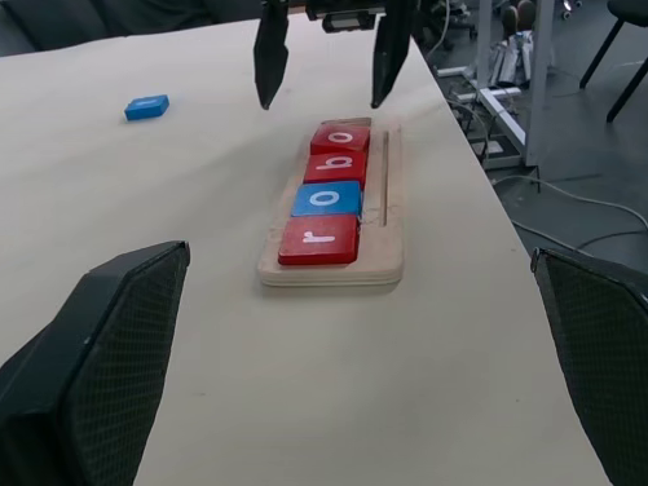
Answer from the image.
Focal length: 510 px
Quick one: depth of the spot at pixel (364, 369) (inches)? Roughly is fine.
I'd say 7 in.
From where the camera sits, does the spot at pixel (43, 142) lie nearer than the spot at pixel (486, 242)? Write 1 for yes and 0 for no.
0
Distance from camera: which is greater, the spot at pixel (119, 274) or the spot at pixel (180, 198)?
The spot at pixel (180, 198), it's more distant.
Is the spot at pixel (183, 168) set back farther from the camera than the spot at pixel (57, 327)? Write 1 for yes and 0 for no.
1
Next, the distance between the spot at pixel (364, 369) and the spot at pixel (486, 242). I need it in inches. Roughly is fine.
Roughly 3 in in a straight line.
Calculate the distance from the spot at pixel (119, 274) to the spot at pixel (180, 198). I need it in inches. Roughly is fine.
Approximately 9 in.
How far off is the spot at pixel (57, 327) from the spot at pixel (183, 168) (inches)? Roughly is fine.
It's about 11 in.
